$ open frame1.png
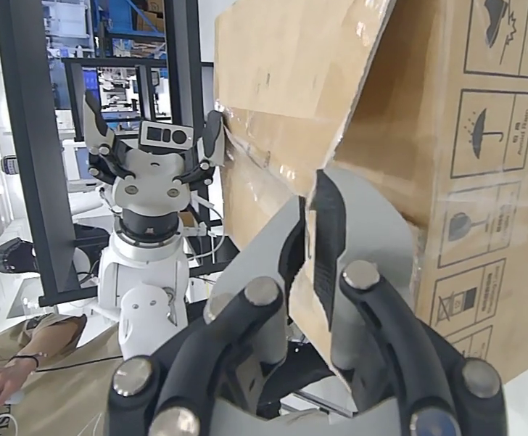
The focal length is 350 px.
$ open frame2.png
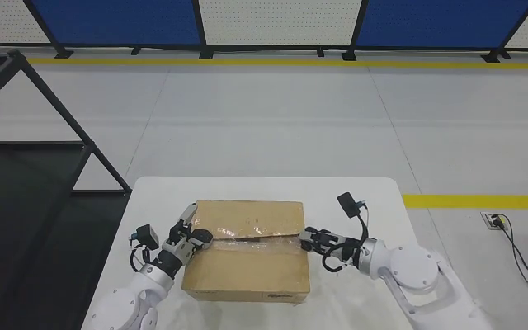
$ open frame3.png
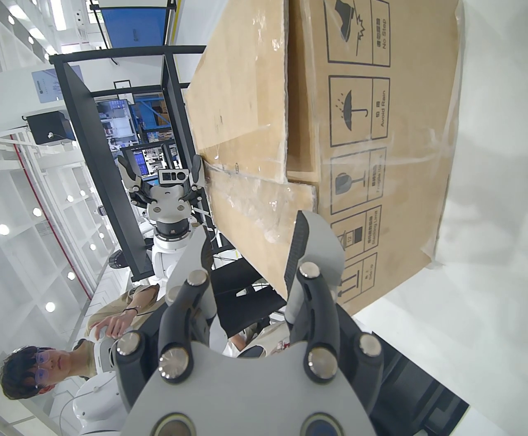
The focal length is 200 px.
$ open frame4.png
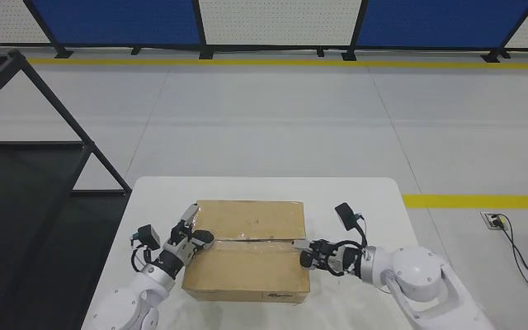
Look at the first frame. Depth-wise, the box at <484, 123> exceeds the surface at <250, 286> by 0.032 metres.
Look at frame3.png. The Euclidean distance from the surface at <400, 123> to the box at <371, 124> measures 0.029 metres.
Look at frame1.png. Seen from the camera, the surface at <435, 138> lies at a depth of 0.114 metres.
